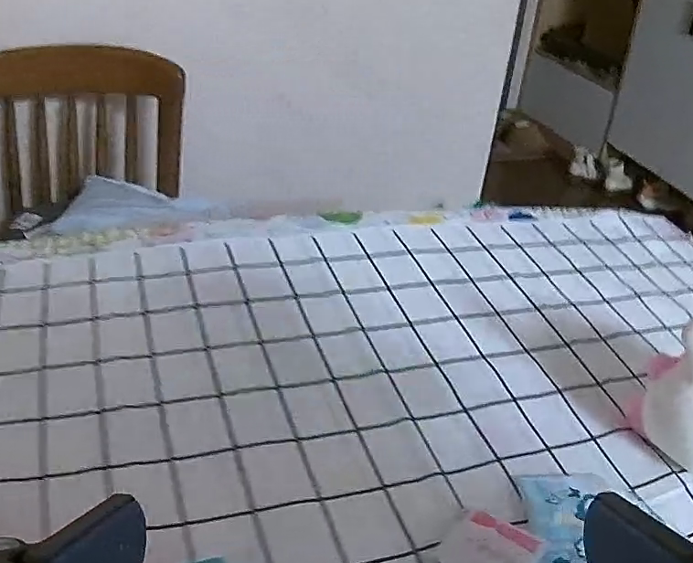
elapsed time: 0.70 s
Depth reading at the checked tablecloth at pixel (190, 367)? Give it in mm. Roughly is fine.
448 mm

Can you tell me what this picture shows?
A table with a white and black checked cloth has a few small items near its edges, with a wooden chair and a pale wall behind it.

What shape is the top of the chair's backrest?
Gently curved with rounded corners

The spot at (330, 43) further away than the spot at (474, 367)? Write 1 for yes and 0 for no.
1

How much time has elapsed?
The elapsed time is 0.70 s.

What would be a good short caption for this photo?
Gripper over a checked tablecloth

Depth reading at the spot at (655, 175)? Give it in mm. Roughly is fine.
2494 mm

